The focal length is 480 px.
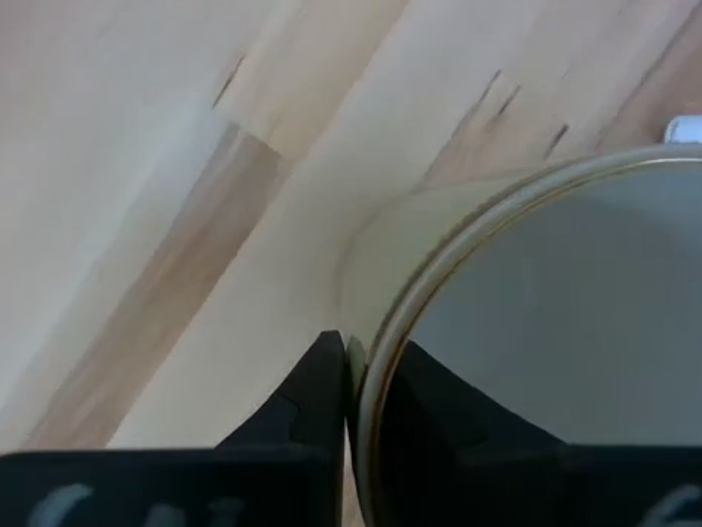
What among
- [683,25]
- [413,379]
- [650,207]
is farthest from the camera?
[683,25]

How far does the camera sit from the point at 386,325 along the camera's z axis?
0.264ft

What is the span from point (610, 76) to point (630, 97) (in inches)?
0.49

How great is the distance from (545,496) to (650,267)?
0.339 feet

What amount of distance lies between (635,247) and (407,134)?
10.1cm

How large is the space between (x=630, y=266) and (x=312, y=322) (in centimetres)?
11.8

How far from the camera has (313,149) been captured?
7.56 inches

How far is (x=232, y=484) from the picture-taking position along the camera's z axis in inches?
1.37

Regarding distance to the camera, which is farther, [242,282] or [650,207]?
[242,282]

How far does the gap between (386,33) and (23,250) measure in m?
0.166

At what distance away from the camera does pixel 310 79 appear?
0.616ft

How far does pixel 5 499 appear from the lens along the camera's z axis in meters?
0.034

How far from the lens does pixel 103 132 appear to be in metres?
0.177

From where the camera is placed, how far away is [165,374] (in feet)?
0.638

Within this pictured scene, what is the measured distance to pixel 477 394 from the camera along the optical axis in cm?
7.5

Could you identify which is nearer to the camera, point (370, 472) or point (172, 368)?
point (370, 472)

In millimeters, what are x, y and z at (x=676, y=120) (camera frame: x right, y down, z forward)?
(136, -60, 212)

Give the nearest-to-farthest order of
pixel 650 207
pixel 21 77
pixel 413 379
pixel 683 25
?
pixel 413 379 → pixel 650 207 → pixel 21 77 → pixel 683 25

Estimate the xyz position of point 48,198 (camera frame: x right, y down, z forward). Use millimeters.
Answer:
(-117, -25, 177)

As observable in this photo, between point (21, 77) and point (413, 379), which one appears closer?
point (413, 379)

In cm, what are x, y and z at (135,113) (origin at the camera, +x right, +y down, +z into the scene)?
(-8.2, -5.7, 17.8)

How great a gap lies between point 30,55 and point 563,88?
210mm

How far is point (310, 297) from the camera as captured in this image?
0.201 m
